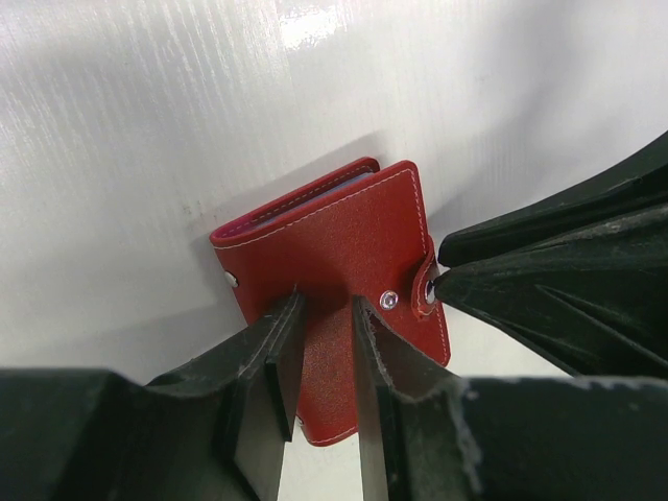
Distance of the surface at [401, 367] relative to the surface at [538, 15]? Answer in a sentence.
=> The direct distance between the surface at [538, 15] and the surface at [401, 367] works out to 20.6 centimeters.
the camera and the surface at [423, 279] less than 30 centimeters apart? Answer yes or no.
=> yes
how far is the surface at [557, 206] from the surface at [423, 279] in real life
Answer in a sentence.
=> Measured point to point, the surface at [423, 279] and the surface at [557, 206] are 5.7 centimeters apart.
which one closer to camera, the surface at [69, 63] or the surface at [538, 15]? Answer in a sentence.
=> Comparing how far the surface at [69, 63] and the surface at [538, 15] are from the camera, the nearer is the surface at [69, 63].
